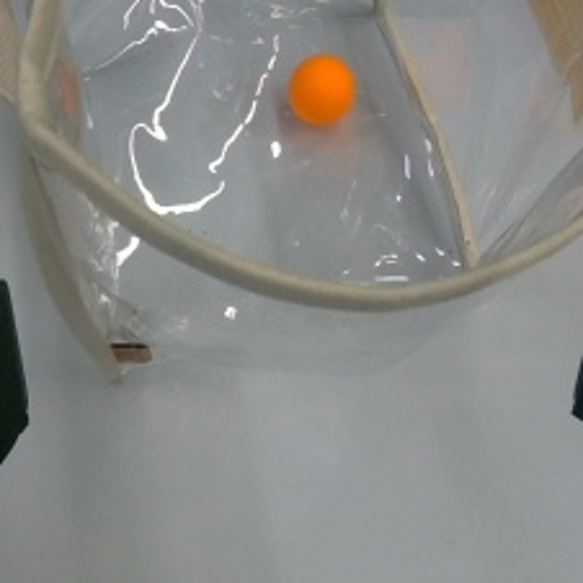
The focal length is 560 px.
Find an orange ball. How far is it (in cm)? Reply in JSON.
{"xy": [323, 81], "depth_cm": 33.2}
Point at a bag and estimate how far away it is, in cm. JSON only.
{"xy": [251, 236], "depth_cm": 34.4}
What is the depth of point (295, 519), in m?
0.300
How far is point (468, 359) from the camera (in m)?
0.327
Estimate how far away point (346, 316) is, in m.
0.331
